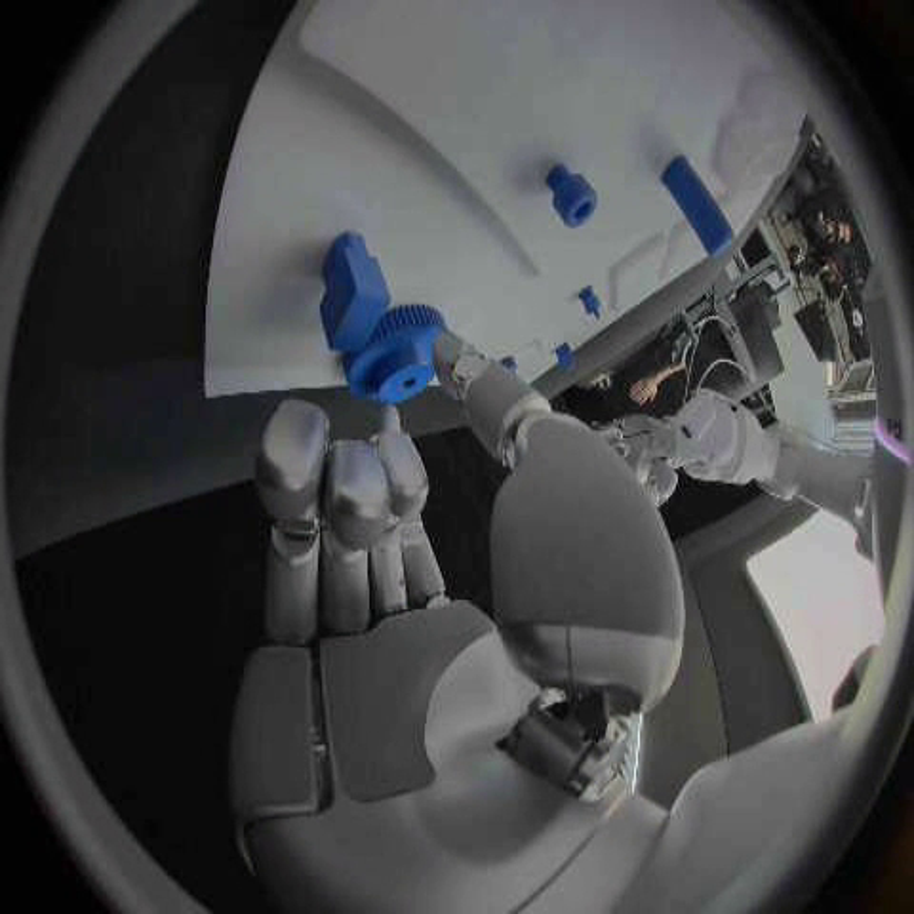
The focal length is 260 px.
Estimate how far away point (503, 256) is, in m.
0.110
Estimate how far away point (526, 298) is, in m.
0.155
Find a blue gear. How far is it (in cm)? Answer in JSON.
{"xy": [395, 366], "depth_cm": 12.1}
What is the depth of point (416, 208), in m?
0.070
